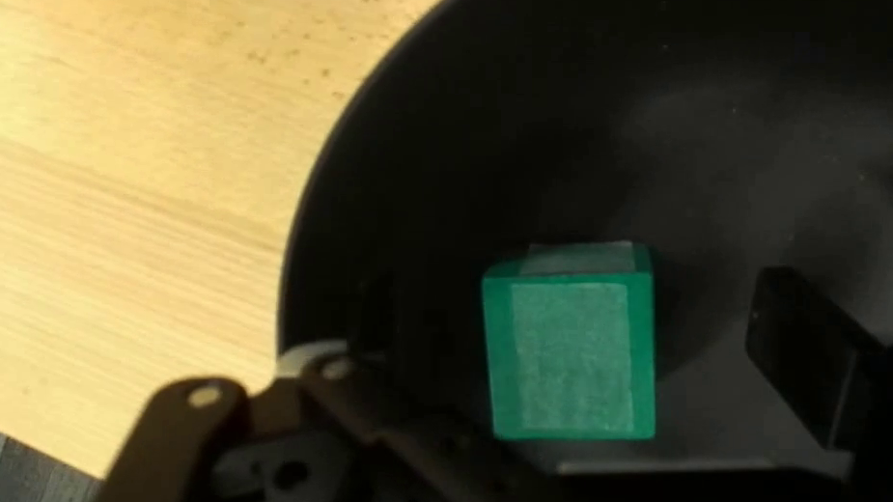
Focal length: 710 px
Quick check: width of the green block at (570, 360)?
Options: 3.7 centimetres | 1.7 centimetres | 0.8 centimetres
3.7 centimetres
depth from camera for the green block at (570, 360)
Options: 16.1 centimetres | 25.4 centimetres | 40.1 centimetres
16.1 centimetres
